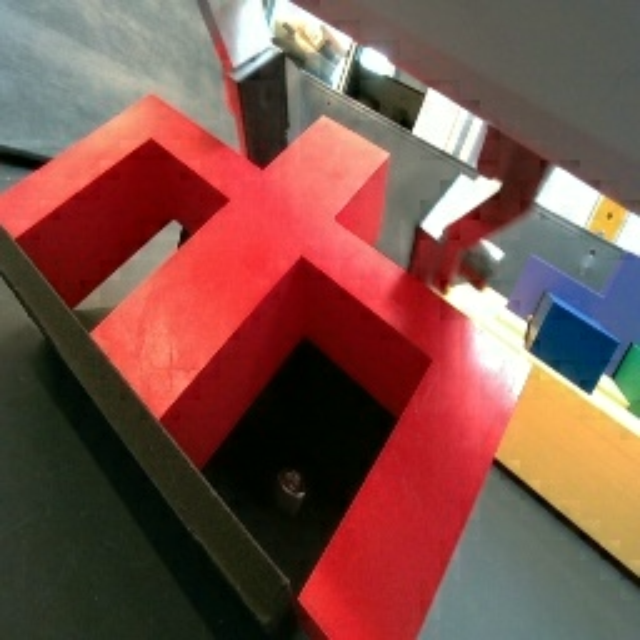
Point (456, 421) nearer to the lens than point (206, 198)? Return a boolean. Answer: true
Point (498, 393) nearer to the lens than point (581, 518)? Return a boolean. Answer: true
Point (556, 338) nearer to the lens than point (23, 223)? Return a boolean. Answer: false
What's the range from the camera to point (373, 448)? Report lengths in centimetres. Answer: I'd estimate 14.1 cm.
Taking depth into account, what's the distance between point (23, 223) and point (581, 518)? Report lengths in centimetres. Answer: Best guess: 27.9 cm.
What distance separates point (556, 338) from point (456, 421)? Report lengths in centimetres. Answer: Roughly 17.9 cm in a straight line.
